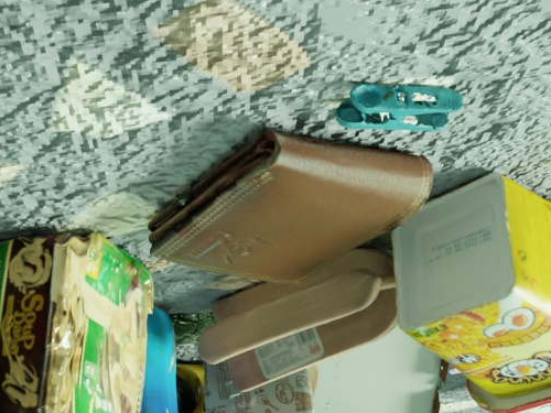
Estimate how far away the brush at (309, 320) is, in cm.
63.6
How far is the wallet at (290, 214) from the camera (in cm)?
51.0
